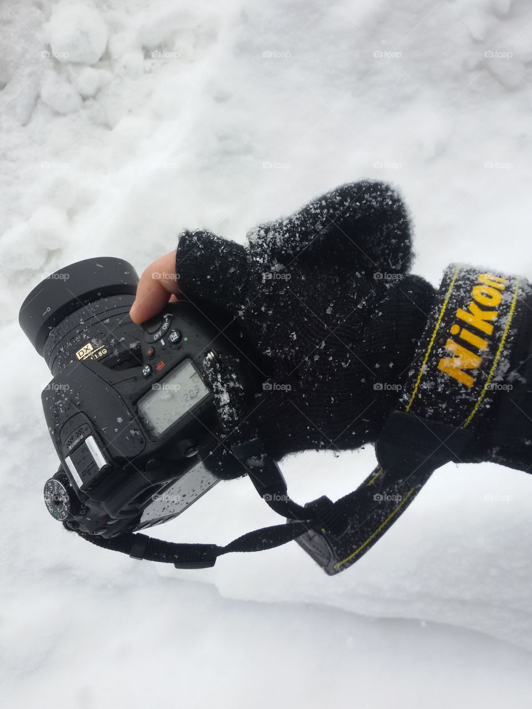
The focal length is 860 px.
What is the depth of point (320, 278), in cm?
41.3
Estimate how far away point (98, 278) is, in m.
0.521
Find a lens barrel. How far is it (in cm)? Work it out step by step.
Location: (73, 293)
Edges: (20, 324), (128, 262)
Apparent size = sqrt((128 - 20)**2 + (324 - 262)**2) = 125 px
Physical size ~ 7.5 cm
Depth = focal length * physical size / apparent size = 860 * 7.5 / 125 = 51.6 cm
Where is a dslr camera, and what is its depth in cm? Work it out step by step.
Location: (126, 397)
Edges: (106, 257), (141, 527)
Apparent size = sqrt((141 - 106)**2 + (527 - 257)**2) = 272 px
Physical size ~ 14.3 cm
Depth = focal length * physical size / apparent size = 860 * 14.3 / 272 = 45.2 cm
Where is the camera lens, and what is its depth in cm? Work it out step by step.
Location: (80, 311)
Edges: (34, 346), (133, 268)
Apparent size = sqrt((133 - 34)**2 + (346 - 268)**2) = 126 px
Physical size ~ 7.5 cm
Depth = focal length * physical size / apparent size = 860 * 7.5 / 126 = 51.2 cm
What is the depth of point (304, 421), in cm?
40.2
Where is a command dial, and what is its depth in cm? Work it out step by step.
Location: (58, 498)
Edges: (52, 478), (63, 521)
Apparent size = sqrt((63 - 52)**2 + (521 - 478)**2) = 44 px
Physical size ~ 2.4 cm
Depth = focal length * physical size / apparent size = 860 * 2.4 / 44 = 46.9 cm
